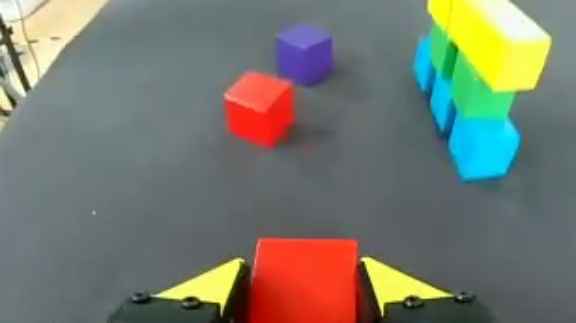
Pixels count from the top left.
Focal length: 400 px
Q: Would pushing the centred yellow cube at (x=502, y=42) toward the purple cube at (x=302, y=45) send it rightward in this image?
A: no
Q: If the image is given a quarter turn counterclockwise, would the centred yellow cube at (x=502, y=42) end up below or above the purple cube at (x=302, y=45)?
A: above
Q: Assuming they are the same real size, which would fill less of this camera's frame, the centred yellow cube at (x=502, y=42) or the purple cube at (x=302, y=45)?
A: the purple cube
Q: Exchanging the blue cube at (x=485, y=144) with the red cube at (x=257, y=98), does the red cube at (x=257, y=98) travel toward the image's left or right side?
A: right
